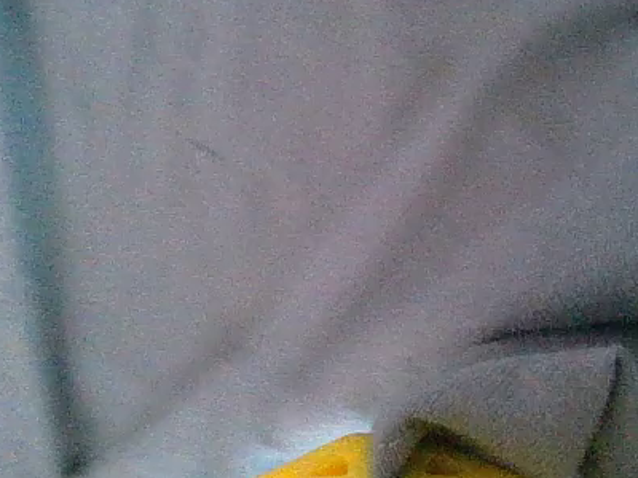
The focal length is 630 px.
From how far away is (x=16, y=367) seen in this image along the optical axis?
15.15 inches

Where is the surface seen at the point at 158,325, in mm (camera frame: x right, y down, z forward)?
(-67, 37, 273)

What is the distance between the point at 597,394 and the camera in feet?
0.263

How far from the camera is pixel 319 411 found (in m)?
0.209

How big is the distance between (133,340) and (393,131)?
6.91 inches

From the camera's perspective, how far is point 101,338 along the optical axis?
308mm

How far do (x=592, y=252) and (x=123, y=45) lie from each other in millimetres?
178

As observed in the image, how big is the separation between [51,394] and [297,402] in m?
0.208

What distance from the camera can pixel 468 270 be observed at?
0.526ft

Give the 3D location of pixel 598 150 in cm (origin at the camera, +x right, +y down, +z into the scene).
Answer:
(6.2, -2.0, 13.3)

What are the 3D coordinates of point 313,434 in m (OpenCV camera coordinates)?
(-0.002, 0.066, 0.212)

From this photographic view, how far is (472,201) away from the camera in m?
0.160

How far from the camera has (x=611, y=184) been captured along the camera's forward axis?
0.411 feet

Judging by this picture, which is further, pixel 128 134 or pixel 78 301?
pixel 78 301

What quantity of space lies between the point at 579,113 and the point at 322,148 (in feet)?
0.250

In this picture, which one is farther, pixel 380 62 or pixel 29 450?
pixel 29 450

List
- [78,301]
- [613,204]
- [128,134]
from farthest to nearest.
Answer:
1. [78,301]
2. [128,134]
3. [613,204]

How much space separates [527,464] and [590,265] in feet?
0.184

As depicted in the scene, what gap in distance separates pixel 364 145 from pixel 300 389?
0.089 meters

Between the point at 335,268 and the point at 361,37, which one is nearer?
the point at 361,37

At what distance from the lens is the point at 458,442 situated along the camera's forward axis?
0.263 ft

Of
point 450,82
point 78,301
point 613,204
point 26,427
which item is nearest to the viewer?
point 613,204

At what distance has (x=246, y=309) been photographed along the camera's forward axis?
0.763ft
